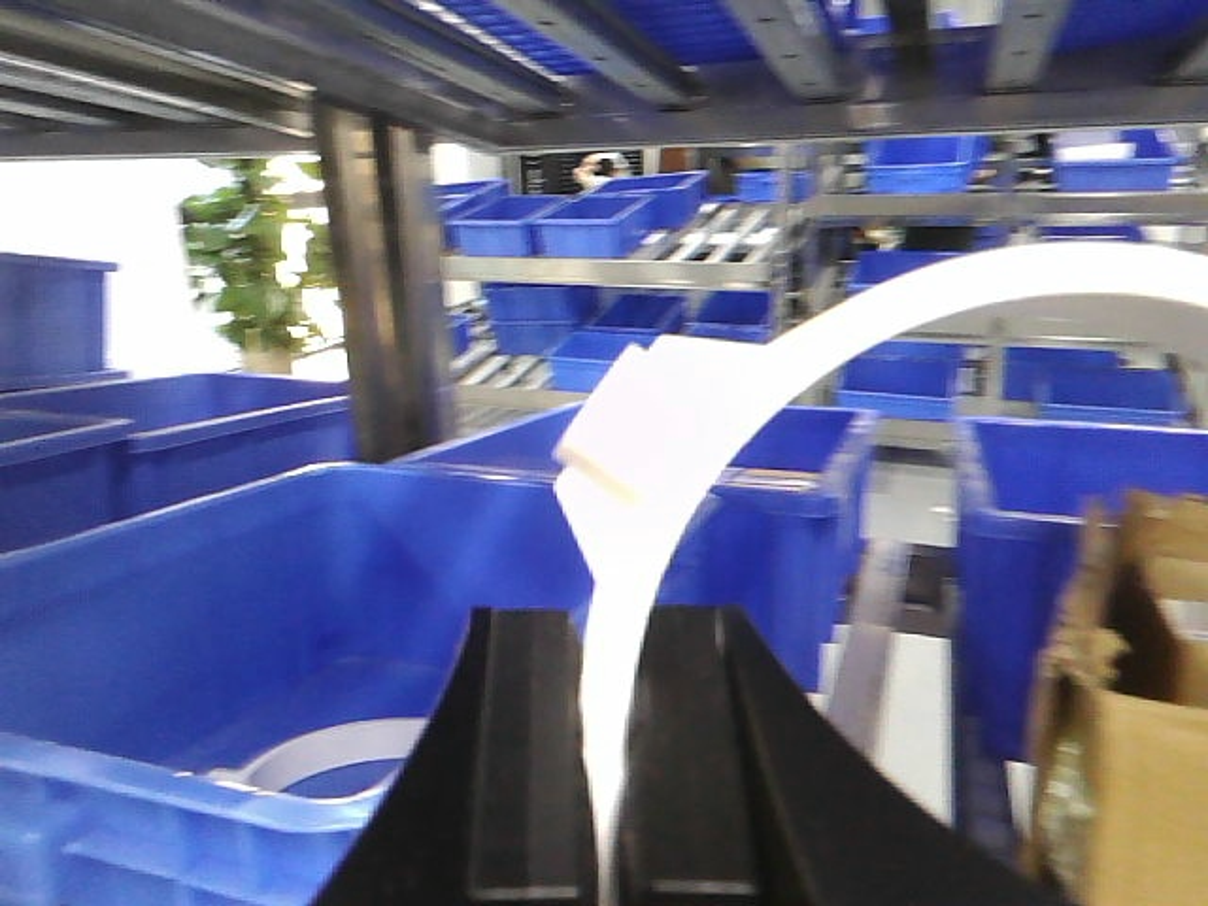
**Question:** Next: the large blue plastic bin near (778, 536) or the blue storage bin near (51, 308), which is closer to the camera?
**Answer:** The large blue plastic bin

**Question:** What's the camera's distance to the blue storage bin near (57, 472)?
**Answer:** 74.6 cm

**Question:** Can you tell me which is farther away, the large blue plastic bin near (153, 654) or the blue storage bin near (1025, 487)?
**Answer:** The blue storage bin

